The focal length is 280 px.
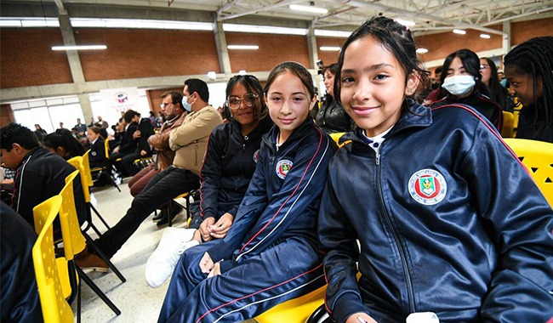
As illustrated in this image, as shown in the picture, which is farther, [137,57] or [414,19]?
[414,19]

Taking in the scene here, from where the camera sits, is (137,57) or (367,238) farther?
(137,57)

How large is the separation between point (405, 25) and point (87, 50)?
1157 centimetres

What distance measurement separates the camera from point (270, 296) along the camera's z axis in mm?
1039

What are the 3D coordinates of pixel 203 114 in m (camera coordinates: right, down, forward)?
(-0.66, -0.43, 2.53)

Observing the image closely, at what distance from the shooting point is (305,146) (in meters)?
1.26

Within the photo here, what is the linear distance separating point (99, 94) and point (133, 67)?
1609mm

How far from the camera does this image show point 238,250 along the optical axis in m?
1.29

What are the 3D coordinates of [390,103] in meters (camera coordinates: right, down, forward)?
(0.34, -0.17, 0.82)

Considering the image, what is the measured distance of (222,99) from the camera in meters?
12.6

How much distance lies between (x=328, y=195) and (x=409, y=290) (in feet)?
1.24

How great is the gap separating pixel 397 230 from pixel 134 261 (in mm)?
2559

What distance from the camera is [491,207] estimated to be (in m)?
0.72

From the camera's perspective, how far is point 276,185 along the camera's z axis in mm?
1321

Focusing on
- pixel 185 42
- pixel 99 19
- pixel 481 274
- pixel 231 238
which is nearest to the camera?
pixel 481 274

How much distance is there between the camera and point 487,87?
2.21 m

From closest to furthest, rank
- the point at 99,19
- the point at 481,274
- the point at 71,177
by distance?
the point at 481,274, the point at 71,177, the point at 99,19

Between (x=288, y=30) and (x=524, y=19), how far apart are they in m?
12.9

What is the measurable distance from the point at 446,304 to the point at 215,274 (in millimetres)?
831

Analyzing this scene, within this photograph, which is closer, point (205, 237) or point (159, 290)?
point (205, 237)

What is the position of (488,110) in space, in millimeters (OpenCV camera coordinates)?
(1452, -352, 1893)

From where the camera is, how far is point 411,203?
0.79 m

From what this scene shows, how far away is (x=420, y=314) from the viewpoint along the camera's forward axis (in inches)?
26.3
